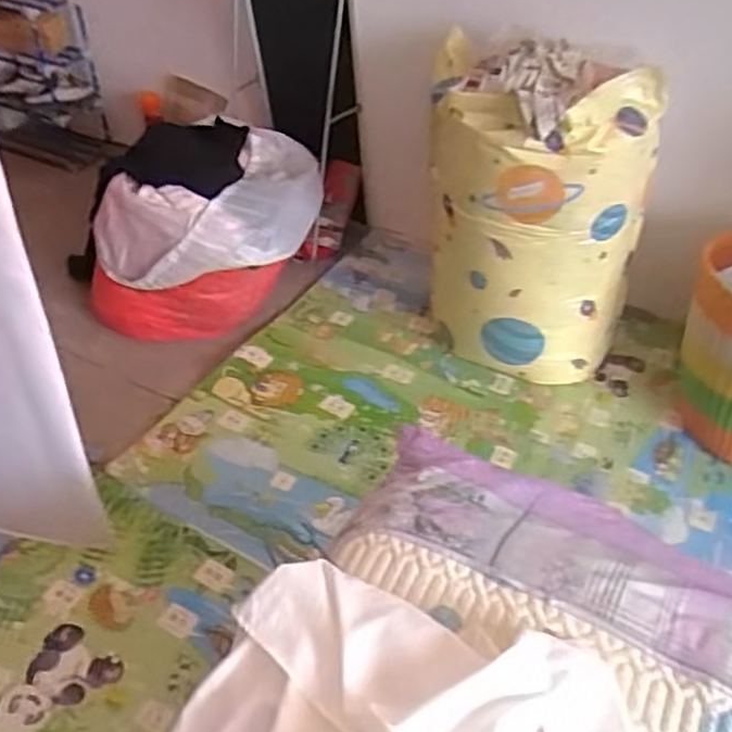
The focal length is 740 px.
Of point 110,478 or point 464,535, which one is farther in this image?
point 110,478

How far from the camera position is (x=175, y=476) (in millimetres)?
1538

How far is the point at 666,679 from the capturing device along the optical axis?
79.7 centimetres

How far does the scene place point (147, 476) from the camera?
5.022 feet

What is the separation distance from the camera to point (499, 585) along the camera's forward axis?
86.6 centimetres

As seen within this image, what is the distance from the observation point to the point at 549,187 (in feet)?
4.523

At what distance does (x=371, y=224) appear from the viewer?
2049mm

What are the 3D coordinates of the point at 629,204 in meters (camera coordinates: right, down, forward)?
(0.506, -0.310, 1.420)

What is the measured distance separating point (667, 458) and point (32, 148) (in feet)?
7.241

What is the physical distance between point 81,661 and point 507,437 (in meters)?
0.941

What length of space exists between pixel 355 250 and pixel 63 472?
1.164 meters

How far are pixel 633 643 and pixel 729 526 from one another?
2.637 feet

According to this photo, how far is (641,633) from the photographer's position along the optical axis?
826 mm

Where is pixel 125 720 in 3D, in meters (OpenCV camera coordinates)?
(-0.388, 0.571, 1.190)

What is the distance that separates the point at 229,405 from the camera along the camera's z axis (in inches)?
66.05

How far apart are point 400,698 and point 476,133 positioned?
3.307ft

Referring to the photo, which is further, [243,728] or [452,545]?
[452,545]

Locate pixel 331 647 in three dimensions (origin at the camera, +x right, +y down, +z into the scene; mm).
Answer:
(-37, 302, 792)

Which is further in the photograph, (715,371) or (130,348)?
(130,348)

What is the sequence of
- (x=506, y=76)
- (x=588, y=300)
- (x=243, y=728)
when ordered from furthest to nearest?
(x=588, y=300)
(x=506, y=76)
(x=243, y=728)

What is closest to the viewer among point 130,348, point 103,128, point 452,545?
point 452,545

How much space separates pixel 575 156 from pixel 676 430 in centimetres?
69.1

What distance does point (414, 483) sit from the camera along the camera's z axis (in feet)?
3.254
